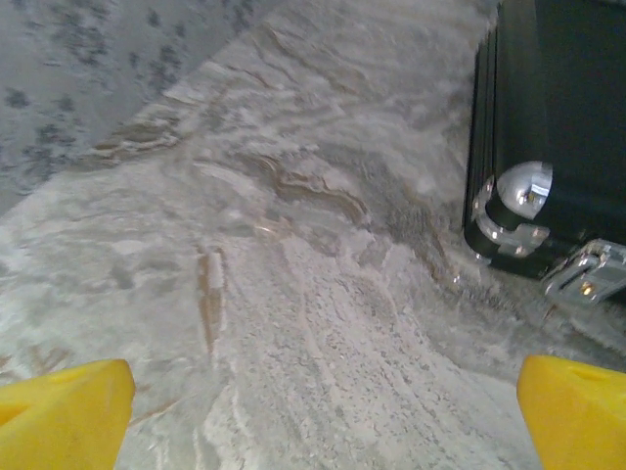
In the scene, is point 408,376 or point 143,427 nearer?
point 143,427

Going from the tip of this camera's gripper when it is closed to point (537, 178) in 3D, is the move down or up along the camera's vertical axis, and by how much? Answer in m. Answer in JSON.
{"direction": "up", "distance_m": 0.058}

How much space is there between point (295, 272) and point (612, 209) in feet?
0.446

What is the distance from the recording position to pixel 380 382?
0.539 feet

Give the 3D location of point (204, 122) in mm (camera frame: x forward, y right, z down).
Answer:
(244, -72, -72)

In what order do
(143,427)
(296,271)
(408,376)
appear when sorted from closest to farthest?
(143,427) → (408,376) → (296,271)

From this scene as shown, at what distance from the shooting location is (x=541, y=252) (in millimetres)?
169

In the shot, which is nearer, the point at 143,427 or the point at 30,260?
the point at 143,427

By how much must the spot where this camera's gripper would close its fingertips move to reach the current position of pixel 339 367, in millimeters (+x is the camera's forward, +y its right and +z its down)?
(73, 8, 22)

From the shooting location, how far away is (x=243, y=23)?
362 millimetres

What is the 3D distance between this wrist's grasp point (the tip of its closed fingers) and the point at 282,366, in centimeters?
7.6

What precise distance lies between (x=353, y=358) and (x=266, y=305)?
0.152ft

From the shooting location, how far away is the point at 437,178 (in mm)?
236

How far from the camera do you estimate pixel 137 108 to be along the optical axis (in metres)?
0.295

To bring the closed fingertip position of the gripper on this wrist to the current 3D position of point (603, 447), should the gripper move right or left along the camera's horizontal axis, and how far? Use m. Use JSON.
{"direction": "right", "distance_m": 0.049}

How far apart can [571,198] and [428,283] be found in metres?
0.074

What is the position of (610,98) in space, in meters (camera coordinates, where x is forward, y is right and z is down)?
(0.185, 0.143, -0.067)

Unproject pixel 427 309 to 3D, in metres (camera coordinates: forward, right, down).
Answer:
(0.186, 0.053, 0.036)

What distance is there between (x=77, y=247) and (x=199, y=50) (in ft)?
0.719

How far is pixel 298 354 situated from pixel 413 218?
0.100 m

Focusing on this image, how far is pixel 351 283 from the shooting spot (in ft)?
0.622

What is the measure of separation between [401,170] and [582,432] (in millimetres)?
182

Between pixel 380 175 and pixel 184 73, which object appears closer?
pixel 380 175

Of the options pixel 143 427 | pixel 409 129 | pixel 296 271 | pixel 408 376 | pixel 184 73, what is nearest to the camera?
pixel 143 427

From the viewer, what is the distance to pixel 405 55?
12.24 inches

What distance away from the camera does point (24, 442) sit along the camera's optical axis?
0.062m

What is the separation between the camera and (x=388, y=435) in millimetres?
153
